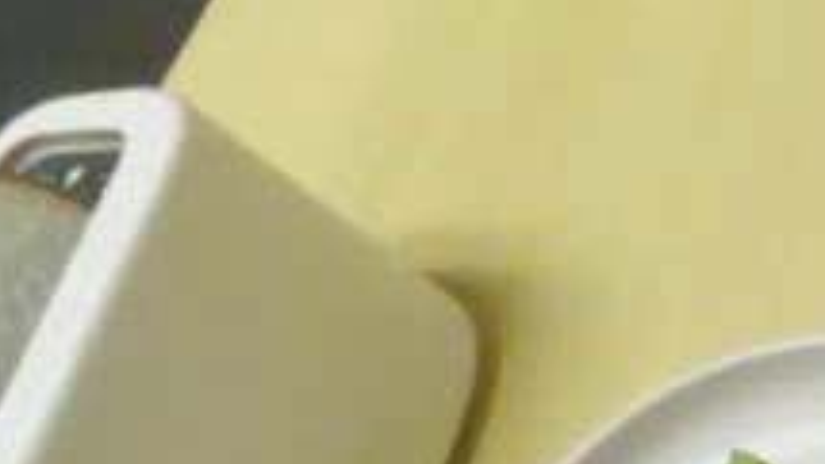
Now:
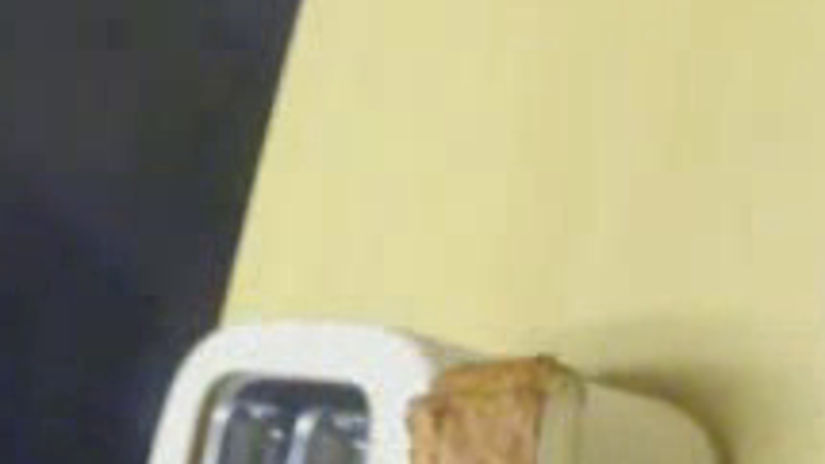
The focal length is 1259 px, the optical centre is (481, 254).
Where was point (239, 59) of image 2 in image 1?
[177, 19]
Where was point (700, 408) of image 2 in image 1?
[480, 307]
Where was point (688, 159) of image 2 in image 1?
[526, 92]
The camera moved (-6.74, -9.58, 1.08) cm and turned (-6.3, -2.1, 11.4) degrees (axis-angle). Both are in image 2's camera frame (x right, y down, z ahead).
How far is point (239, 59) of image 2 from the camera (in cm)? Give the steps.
Same point in image 1: (177, 19)
Lens distortion: too large to triangulate
Estimated depth: about 89.5 cm
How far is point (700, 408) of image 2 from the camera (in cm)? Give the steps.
Same point in image 1: (480, 307)
Lens distortion: too large to triangulate
Estimated depth: about 46.4 cm
